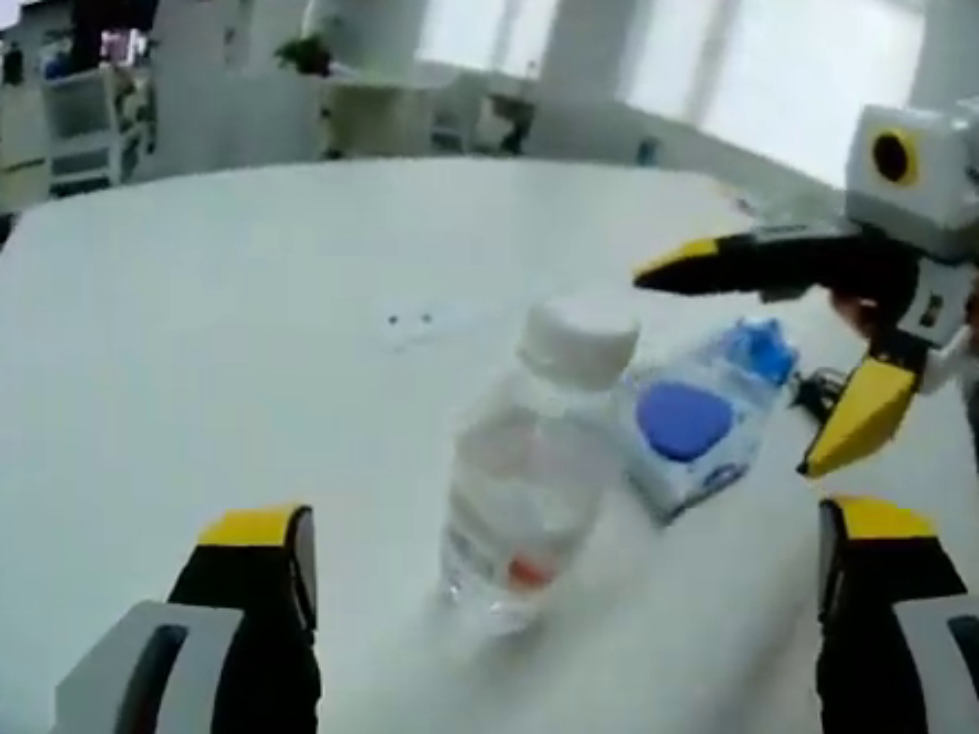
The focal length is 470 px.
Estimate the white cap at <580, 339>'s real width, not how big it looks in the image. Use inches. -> Maybe 1.2 inches.
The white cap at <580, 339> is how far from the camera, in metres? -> I'd say 0.126 metres.
